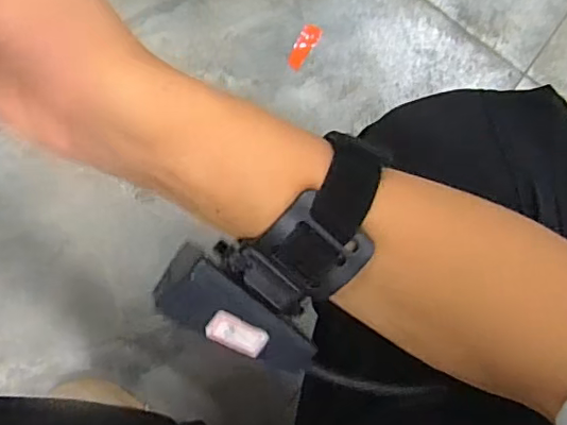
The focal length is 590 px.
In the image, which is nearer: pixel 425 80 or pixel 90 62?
pixel 90 62

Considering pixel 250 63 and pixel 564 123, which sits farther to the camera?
pixel 250 63

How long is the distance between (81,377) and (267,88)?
37.1cm

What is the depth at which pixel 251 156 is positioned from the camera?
0.210 m

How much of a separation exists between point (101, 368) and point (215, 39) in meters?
0.376

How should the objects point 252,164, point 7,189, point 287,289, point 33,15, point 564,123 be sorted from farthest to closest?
point 7,189, point 564,123, point 287,289, point 252,164, point 33,15

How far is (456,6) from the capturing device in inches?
25.17

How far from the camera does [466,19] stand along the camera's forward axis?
641 millimetres

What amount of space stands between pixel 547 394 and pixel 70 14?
0.736 ft

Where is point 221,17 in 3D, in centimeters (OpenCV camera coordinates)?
(-6.6, -20.7, 62.8)

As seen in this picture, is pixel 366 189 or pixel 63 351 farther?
pixel 63 351

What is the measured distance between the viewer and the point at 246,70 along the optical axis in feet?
2.061

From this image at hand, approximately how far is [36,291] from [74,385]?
0.354 ft

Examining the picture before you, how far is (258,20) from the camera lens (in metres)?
0.628

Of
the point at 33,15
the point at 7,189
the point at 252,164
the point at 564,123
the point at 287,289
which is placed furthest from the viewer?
the point at 7,189

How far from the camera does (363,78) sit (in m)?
0.637

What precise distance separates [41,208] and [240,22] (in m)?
0.289

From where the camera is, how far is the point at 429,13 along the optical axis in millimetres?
639

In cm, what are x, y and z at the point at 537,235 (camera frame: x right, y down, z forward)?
(10.0, 0.9, 23.1)

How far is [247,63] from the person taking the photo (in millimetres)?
628

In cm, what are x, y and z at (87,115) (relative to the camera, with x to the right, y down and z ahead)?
(-6.6, -3.3, 20.0)

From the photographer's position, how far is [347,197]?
0.708 ft

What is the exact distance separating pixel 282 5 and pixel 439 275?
0.475 metres
